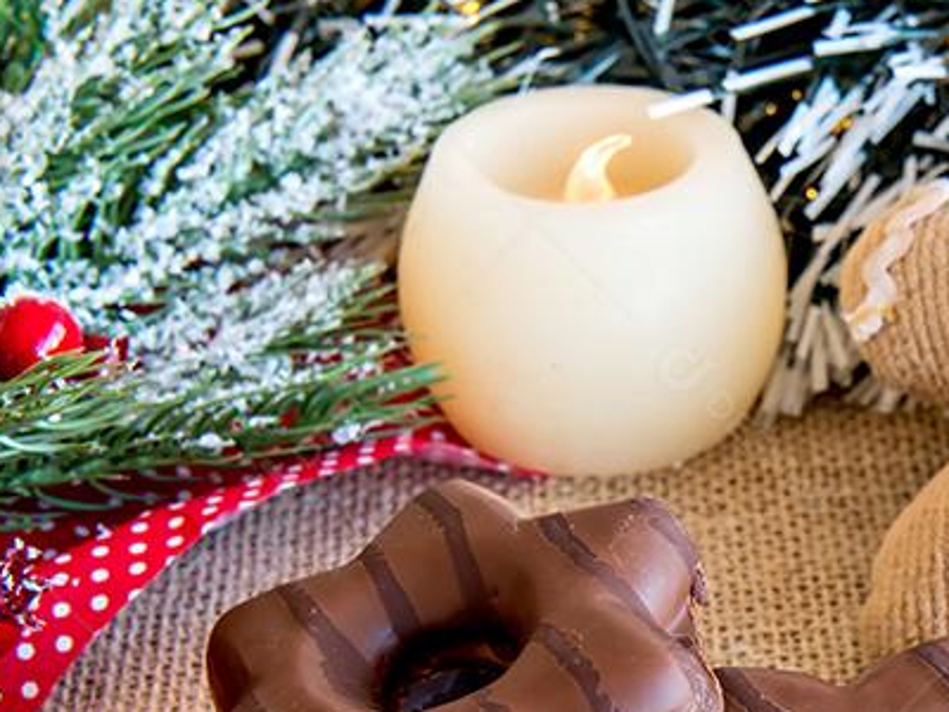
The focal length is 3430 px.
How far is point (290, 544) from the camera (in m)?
0.589
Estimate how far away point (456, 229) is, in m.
0.574
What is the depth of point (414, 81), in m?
0.608
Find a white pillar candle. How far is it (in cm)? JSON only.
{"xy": [596, 281], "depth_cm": 57.1}
